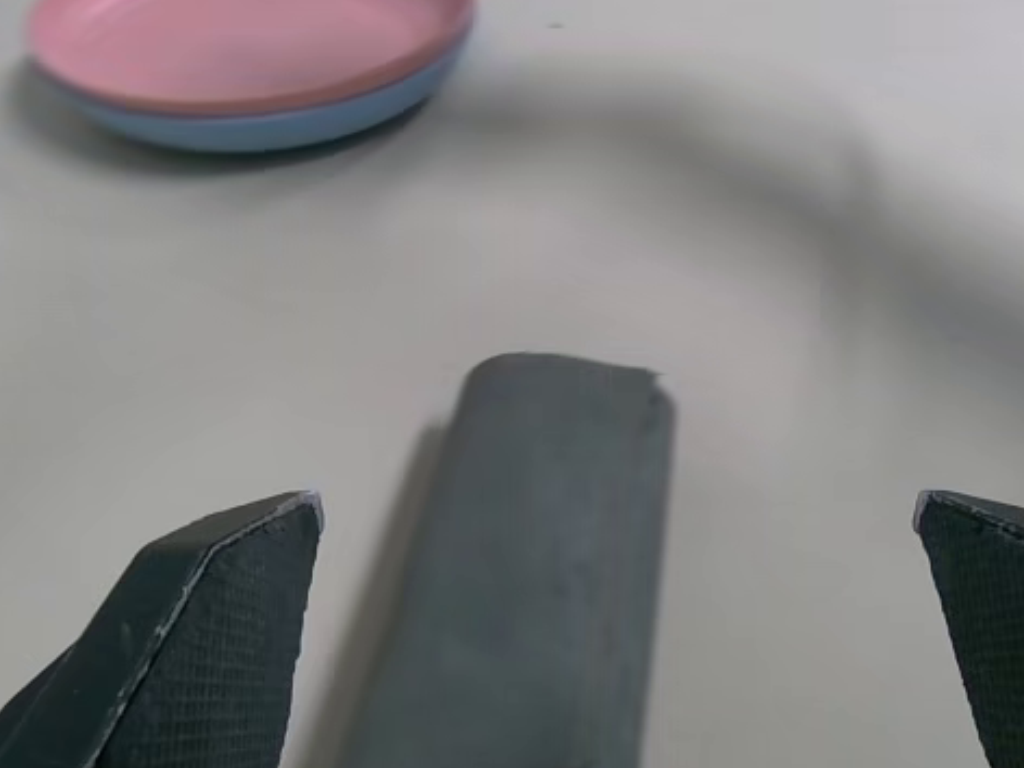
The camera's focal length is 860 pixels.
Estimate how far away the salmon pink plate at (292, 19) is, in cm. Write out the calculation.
True span ≈ 18.4 cm
Endpoints: (31, 19), (471, 19)
Span in the image = 471 - 31 = 440 px
Depth = focal length × true span / span in the image = 860 × 18.4 / 440 = 36.0 cm
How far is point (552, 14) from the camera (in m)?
0.41
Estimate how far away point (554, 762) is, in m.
0.15
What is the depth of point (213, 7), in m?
0.40
